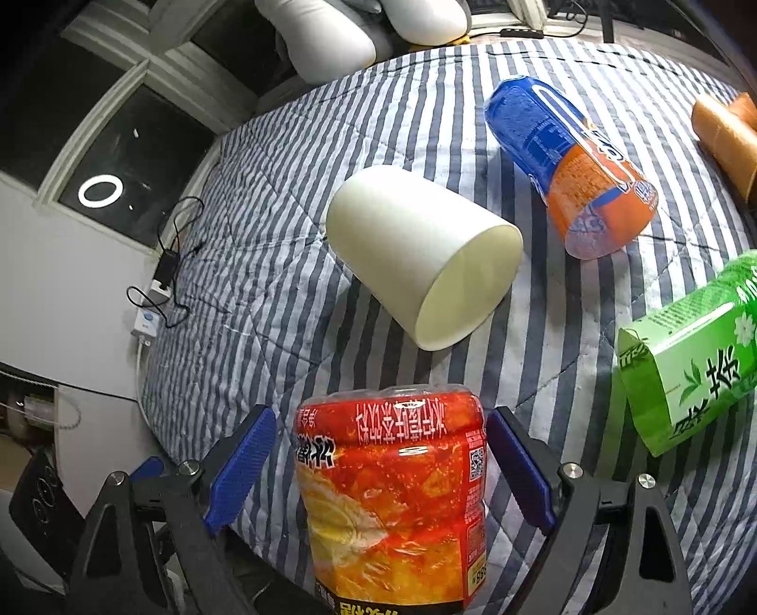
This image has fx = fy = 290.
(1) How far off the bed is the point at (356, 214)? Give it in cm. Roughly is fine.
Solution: 7 centimeters
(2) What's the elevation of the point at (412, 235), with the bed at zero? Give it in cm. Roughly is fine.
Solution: 7 centimeters
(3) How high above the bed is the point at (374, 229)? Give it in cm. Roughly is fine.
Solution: 7 centimeters
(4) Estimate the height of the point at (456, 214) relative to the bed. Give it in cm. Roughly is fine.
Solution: 7 centimeters
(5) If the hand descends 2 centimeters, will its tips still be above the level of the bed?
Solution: Yep
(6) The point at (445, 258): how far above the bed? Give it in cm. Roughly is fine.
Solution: 7 centimeters
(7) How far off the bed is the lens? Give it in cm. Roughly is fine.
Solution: 17 centimeters
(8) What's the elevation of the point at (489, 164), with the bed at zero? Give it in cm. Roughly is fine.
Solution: 0 centimeters
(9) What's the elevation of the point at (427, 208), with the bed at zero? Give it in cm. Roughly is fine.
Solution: 7 centimeters
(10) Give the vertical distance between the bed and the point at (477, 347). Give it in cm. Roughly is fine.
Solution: 0 centimeters
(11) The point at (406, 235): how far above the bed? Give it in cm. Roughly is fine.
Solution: 7 centimeters
